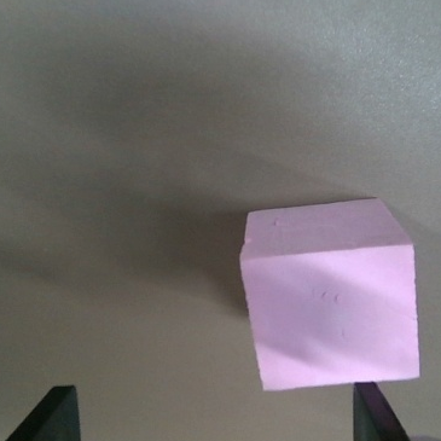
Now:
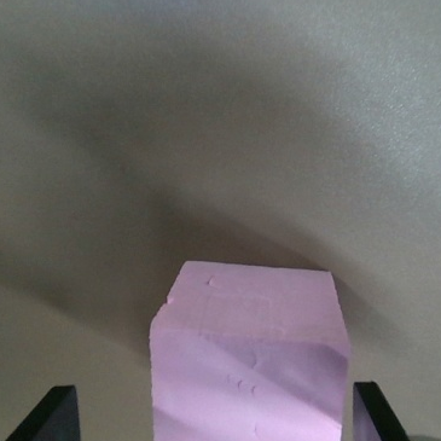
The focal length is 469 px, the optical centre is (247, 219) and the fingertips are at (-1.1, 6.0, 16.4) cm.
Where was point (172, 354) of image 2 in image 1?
[262, 280]
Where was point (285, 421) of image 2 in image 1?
[367, 320]
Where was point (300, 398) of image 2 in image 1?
[377, 297]
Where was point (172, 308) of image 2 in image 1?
[252, 245]
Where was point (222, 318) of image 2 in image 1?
[298, 244]
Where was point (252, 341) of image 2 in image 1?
[328, 257]
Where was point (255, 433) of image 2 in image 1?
[343, 336]
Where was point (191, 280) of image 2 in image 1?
[260, 224]
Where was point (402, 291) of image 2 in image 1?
out of view
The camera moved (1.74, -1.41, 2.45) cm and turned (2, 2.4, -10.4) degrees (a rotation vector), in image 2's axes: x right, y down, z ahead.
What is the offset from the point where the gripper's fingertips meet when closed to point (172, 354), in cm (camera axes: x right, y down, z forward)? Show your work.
Same point in image 1: (262, 280)
Lens distortion: small
Without the rotation = (262, 280) rotated by (-2, -2.4, 10.4) degrees = (230, 297)
Disparity in x = 230 - 172 = 58 px
Pixels from centre = 230 - 247 = -17 px
Depth = (focal length * move right - pixels from centre * move ahead) / disparity = (469 * 1.74 - (-17) * 2.45) / 58 = (816.06 - (-41.65)) / 58 = 857.71 / 58 = 14.8 cm
Right of the camera = (x - centre x) * depth / focal length = (172 - 247) * 14.8 / 469 = -2.4 cm
Down from the camera = (y - centre y) * depth / focal length = (354 - 219) * 14.8 / 469 = 4.3 cm
From the fingertips = (right, down, depth) - fingertips = (-2.4, 4.3, 14.8) - (-1.1, 6.0, 16.4) = (-1.3, -1.7, -1.6) cm
Would the fingertips close on that exact spot? no
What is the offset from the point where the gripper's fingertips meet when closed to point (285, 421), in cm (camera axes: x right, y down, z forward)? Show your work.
Same point in image 1: (367, 320)
Lens distortion: small
Without the rotation = (367, 320) rotated by (-2, -2.4, 10.4) degrees = (326, 355)
Disparity in y = 355 - 421 = -66 px
Pixels from centre = 355 - 219 = 136 px
Depth = (focal length * move down - pixels from centre * move ahead) / disparity = (469 * (-1.41) - 136 * 2.45) / (-66) = (-661.29 - 333.2) / (-66) = -994.49 / (-66) = 15.1 cm
Right of the camera = (x - centre x) * depth / focal length = (285 - 247) * 15.1 / 469 = 1.2 cm
Down from the camera = (y - centre y) * depth / focal length = (421 - 219) * 15.1 / 469 = 6.5 cm
From the fingertips = (right, down, depth) - fingertips = (1.2, 6.5, 15.1) - (-1.1, 6.0, 16.4) = (2.3, 0.5, -1.3) cm
Would the fingertips close on that exact spot? maybe
